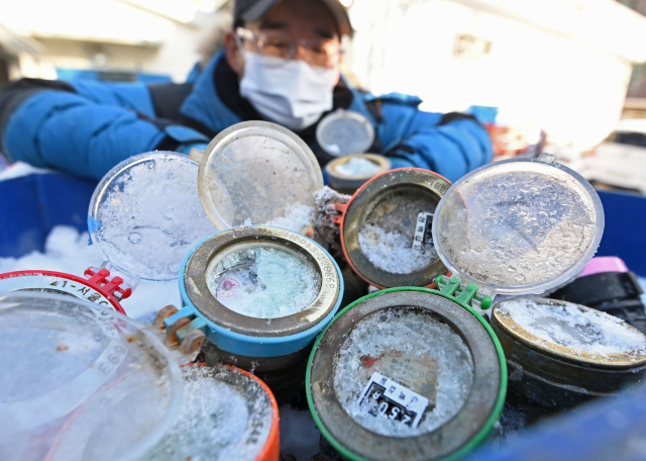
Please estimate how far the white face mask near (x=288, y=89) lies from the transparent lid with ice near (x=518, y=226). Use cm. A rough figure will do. 36
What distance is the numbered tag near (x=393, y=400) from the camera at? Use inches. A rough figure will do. 7
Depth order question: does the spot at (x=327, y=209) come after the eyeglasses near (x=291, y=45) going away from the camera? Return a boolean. false
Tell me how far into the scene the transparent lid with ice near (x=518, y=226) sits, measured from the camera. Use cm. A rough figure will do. 23
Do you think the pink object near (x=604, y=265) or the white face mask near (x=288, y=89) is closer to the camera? pink object
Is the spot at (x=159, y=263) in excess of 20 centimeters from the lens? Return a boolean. true
